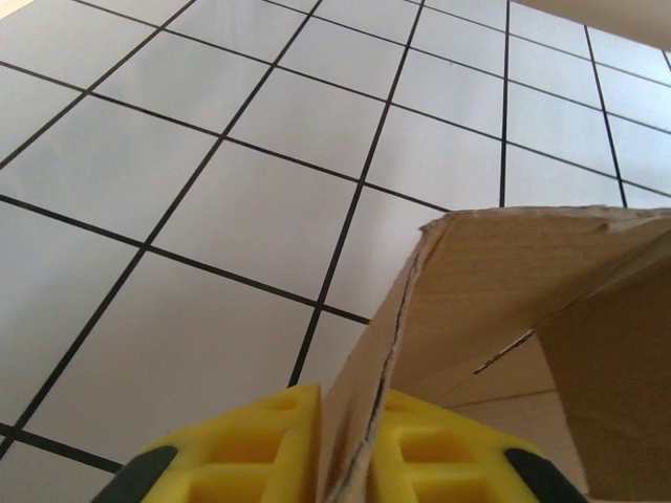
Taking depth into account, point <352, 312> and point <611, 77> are 0.42m apart.
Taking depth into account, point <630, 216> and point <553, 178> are 0.28m apart.
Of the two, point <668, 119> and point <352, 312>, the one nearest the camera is point <352, 312>.
